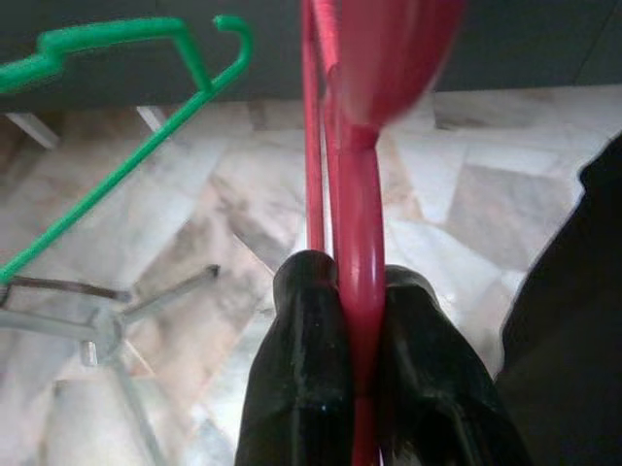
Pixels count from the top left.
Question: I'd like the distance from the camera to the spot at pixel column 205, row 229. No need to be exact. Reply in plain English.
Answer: The estimated depth of the spot at pixel column 205, row 229 from the camera is 99 centimeters.

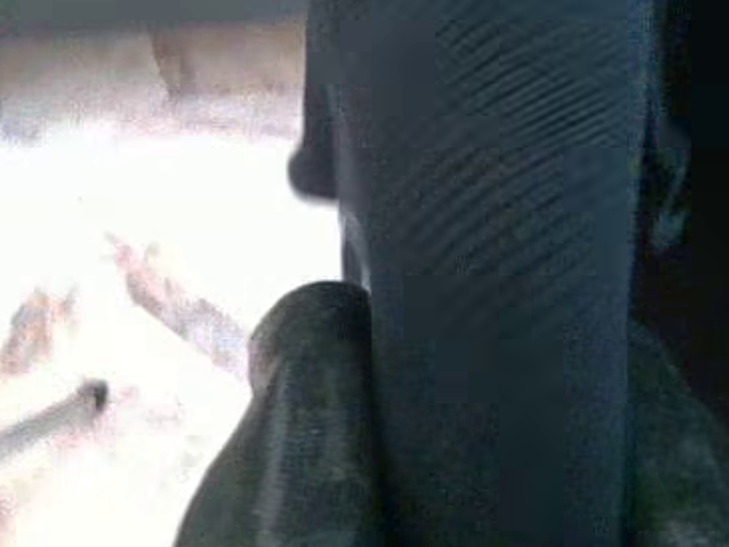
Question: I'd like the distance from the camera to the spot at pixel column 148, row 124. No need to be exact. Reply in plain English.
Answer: The estimated depth of the spot at pixel column 148, row 124 from the camera is 109 centimeters.

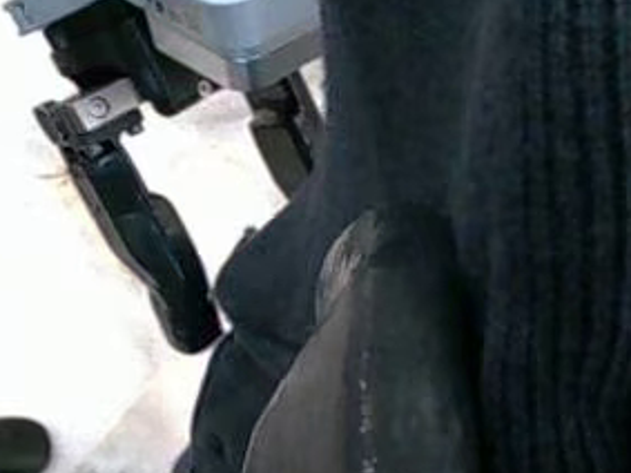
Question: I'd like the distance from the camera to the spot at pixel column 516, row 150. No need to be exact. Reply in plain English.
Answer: The estimated depth of the spot at pixel column 516, row 150 from the camera is 6 centimeters.

